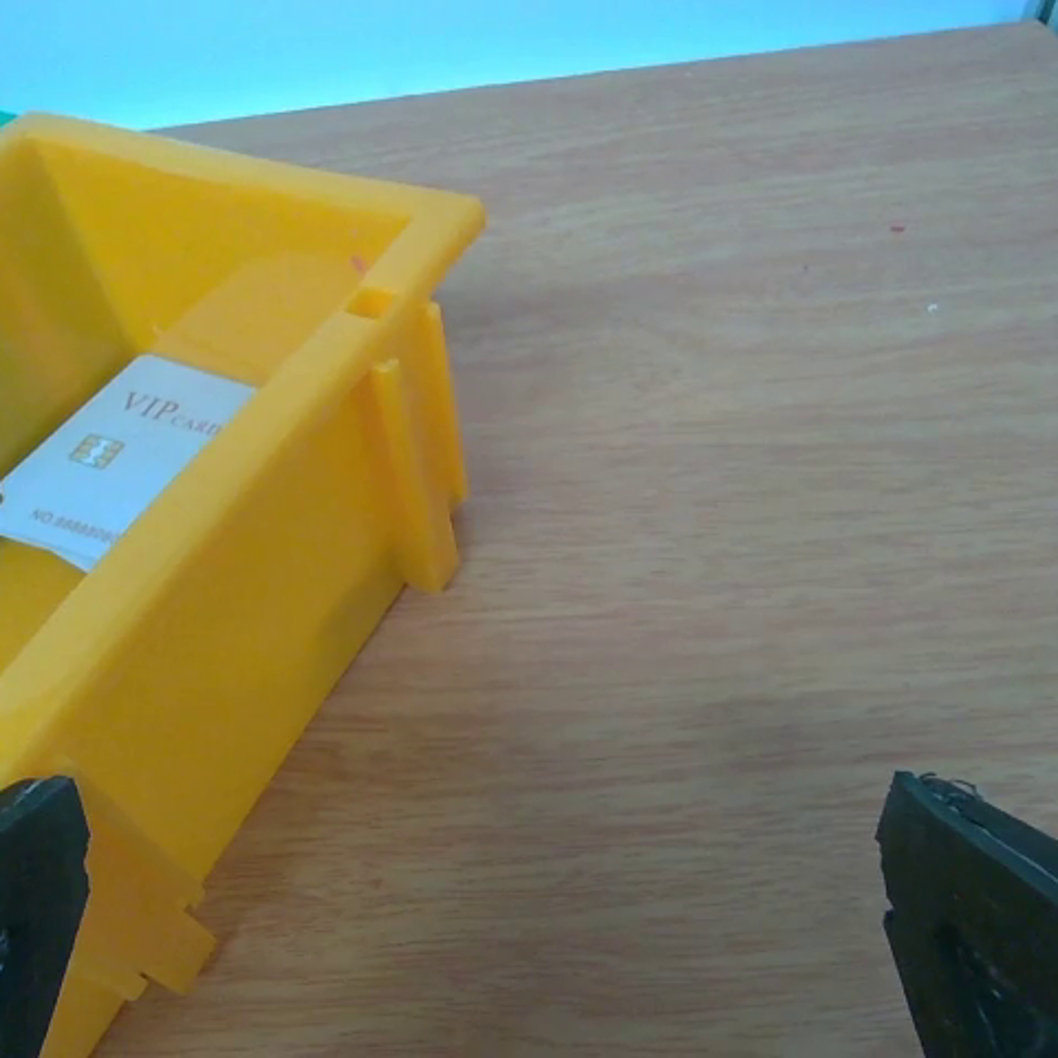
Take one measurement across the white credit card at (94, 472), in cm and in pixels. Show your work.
Real size ≈ 5.9 cm
Endpoints: (29, 544), (192, 368)
Size in the image = sqrt((192 - 29)^2 + (544 - 368)^2) = 240 px
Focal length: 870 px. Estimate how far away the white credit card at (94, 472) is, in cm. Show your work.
Depth = focal length * real size / size in the image = 870 * 5.9 / 240 = 21.4 cm
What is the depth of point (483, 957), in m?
0.145
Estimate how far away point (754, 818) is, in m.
0.156
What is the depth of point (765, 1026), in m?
0.135
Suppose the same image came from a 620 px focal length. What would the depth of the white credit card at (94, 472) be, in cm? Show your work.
Depth = focal length * real size / size in the image = 620 * 5.9 / 240 = 15.2 cm
